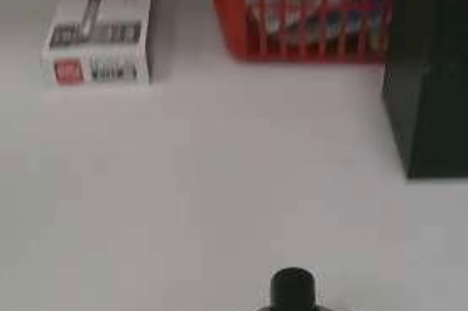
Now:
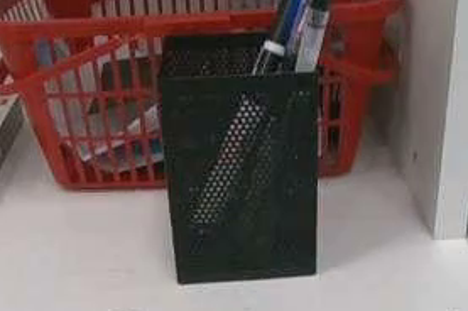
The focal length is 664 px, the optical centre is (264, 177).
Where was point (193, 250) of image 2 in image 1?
[433, 143]
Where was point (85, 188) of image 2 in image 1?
[263, 61]
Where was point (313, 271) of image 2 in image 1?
out of view
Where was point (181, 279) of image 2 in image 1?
[411, 173]
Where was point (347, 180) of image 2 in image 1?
out of view
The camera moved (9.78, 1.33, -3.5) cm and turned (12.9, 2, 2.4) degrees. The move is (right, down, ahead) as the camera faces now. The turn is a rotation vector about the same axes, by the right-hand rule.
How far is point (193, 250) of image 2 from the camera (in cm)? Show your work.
Same point in image 1: (433, 143)
Lens distortion: small
Without the rotation = (433, 143) rotated by (-12.9, -2, -2.4) degrees = (412, 287)
Disparity in x = 412 - 193 = 219 px
Pixels from centre = 412 - 264 = 148 px
Depth = (focal length × move right - pixels from centre × move ahead) / disparity = (664 × 9.78 - 148 × (-3.5)) / 219 = (6493.92 - (-518)) / 219 = 7011.92 / 219 = 32.0 cm
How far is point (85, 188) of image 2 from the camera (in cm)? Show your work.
Same point in image 1: (263, 61)
Lens distortion: small
Without the rotation = (263, 61) rotated by (-12.9, -2, -2.4) degrees = (238, 212)
Disparity in x = 238 - 85 = 153 px
Pixels from centre = 238 - 264 = -26 px
Depth = (focal length × move right - pixels from centre × move ahead) / disparity = (664 × 9.78 - (-26) × (-3.5)) / 153 = (6493.92 - 91) / 153 = 6402.92 / 153 = 41.8 cm
